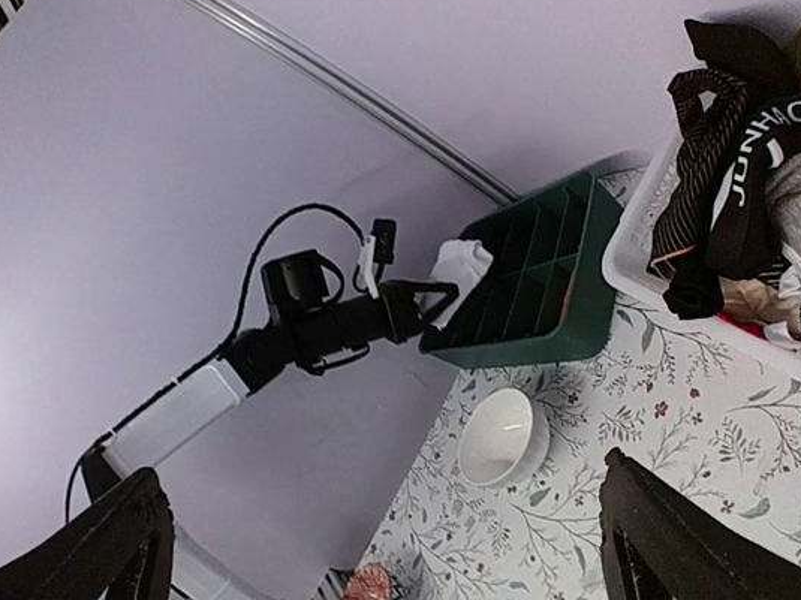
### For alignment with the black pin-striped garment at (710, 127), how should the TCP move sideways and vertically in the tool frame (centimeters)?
27cm to the right and 2cm up

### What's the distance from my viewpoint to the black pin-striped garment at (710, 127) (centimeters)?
approximately 35cm

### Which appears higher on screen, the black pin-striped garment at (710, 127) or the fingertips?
the black pin-striped garment at (710, 127)

